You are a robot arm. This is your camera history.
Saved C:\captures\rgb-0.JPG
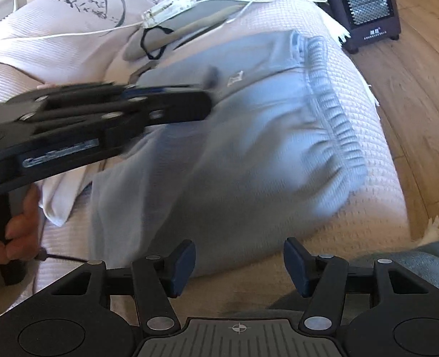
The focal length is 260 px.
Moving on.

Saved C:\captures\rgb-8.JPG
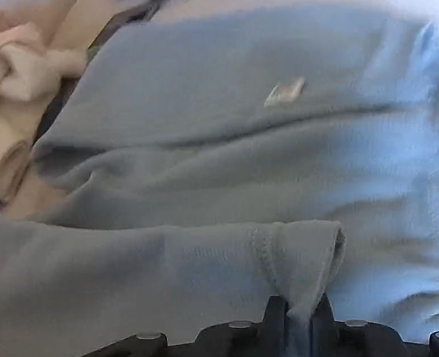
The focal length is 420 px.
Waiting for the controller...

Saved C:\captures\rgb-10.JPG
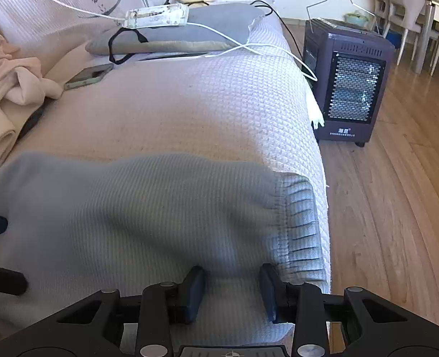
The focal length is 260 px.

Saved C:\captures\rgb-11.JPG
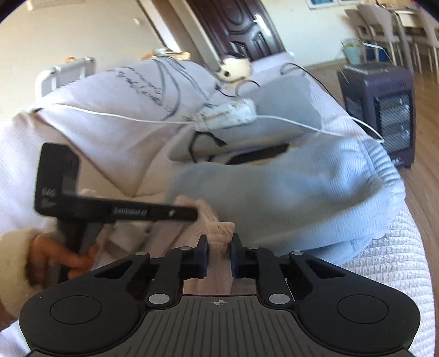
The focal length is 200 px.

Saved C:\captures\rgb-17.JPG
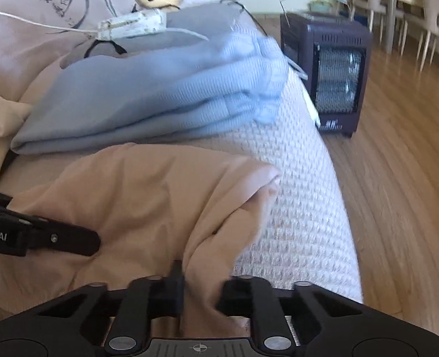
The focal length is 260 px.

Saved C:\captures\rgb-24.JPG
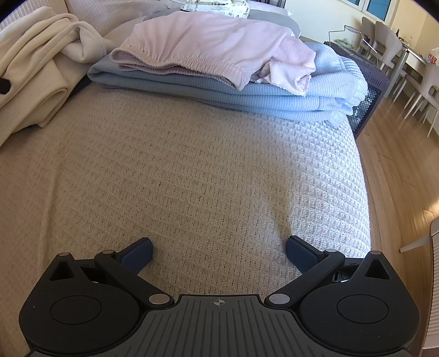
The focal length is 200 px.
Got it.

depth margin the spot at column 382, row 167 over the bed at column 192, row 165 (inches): 26.5
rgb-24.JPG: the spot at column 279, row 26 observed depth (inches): 7.6
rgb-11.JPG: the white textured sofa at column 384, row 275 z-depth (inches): 5.4
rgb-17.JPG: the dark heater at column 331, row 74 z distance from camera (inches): 29.3
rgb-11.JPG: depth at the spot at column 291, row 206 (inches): 7.6
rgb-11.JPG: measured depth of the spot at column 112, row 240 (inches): 11.8
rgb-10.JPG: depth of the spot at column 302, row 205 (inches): 6.2
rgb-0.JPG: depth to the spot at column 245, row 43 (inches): 13.0
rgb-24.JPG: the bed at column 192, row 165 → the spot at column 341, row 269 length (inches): 5.3
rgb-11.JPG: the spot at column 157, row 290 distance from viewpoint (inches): 2.3
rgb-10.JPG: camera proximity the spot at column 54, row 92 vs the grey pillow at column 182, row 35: spot at column 54, row 92
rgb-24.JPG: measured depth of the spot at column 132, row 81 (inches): 7.9
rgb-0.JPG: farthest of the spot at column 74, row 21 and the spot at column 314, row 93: spot at column 74, row 21
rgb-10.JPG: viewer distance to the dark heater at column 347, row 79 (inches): 28.9
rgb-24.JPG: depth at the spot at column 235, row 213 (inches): 5.9
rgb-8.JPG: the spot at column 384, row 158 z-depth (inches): 7.8
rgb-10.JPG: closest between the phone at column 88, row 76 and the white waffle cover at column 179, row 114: white waffle cover
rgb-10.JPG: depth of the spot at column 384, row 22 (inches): 81.4
